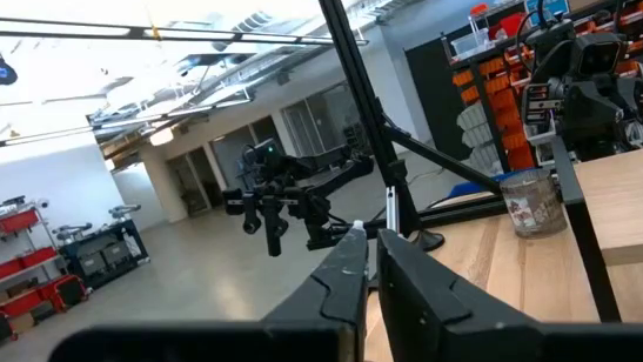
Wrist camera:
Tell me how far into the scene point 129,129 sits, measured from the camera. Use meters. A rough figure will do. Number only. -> 5.23
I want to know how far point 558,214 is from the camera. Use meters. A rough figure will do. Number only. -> 0.57
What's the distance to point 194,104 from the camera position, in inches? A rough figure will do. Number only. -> 207
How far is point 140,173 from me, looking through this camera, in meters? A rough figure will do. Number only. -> 5.33
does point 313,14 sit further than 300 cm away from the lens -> yes
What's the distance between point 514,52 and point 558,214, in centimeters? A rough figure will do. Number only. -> 195
